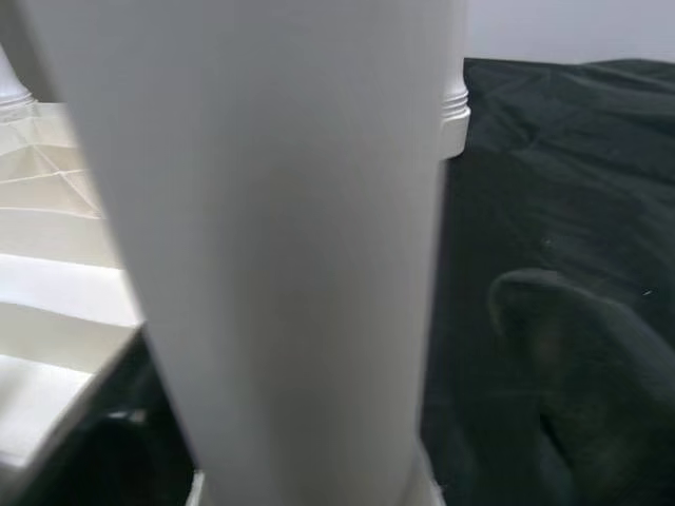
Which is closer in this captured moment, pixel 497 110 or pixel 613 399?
pixel 613 399

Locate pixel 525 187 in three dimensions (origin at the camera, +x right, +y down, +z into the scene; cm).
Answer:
(10.8, -3.5, 24.8)

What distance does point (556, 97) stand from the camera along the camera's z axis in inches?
14.49

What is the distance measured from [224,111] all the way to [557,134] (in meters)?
0.321

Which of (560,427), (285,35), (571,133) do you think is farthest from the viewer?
(571,133)

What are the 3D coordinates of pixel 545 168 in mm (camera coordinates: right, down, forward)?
(129, -50, 267)

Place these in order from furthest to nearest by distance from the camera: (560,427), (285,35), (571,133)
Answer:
(571,133) → (560,427) → (285,35)

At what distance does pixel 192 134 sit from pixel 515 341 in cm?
6.5

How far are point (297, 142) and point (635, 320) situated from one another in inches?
2.24

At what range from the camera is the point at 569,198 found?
9.12 inches

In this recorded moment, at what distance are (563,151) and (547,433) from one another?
249mm

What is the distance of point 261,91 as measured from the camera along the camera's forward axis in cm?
4.3

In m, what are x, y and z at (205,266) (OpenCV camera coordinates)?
(-0.017, 0.002, 0.053)

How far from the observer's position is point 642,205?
21.9 cm

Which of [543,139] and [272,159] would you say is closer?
[272,159]

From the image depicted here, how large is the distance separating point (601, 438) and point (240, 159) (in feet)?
0.211

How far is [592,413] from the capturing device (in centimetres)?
6.3

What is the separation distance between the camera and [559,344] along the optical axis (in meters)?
0.068

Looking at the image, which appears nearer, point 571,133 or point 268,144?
point 268,144

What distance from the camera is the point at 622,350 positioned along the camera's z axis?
0.195ft

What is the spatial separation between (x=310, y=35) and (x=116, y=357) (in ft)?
0.166

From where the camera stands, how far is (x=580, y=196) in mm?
233

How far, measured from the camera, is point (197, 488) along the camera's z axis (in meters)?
0.064
